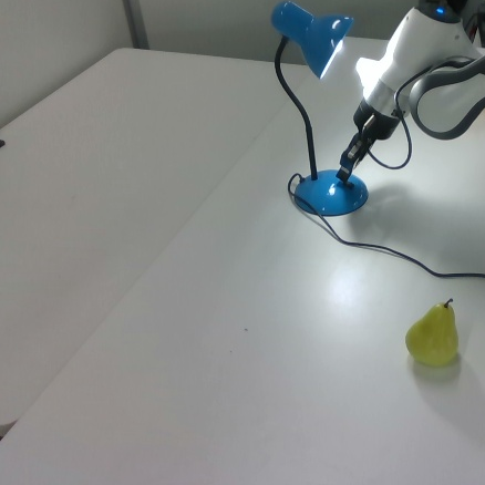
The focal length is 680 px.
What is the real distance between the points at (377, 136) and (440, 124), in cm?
18.5
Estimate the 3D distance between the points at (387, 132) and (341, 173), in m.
0.133
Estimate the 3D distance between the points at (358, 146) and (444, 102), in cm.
23.2
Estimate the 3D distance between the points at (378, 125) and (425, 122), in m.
0.155
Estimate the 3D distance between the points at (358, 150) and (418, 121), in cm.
18.2
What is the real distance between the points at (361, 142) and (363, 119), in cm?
4.2
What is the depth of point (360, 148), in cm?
113.7
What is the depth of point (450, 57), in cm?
102.0
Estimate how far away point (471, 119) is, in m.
0.950
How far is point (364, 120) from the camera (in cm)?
111.2
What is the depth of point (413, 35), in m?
1.000
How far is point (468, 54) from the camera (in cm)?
101.0
